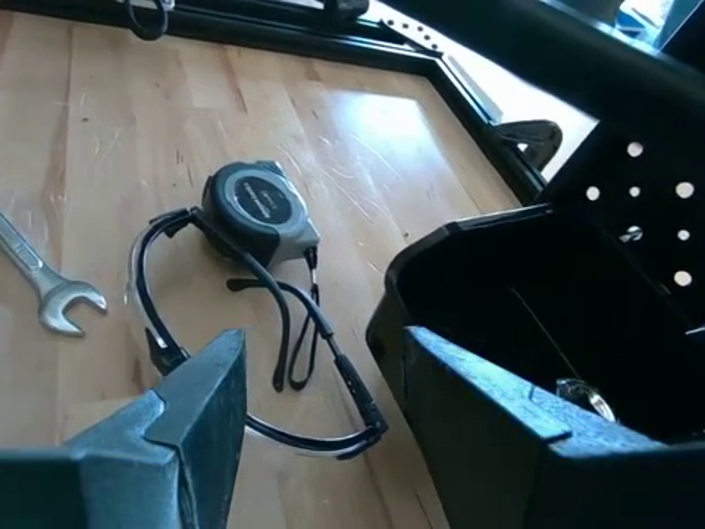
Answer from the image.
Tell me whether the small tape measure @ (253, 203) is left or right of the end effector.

Left

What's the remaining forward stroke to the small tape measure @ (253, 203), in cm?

Roughly 16.2 centimetres

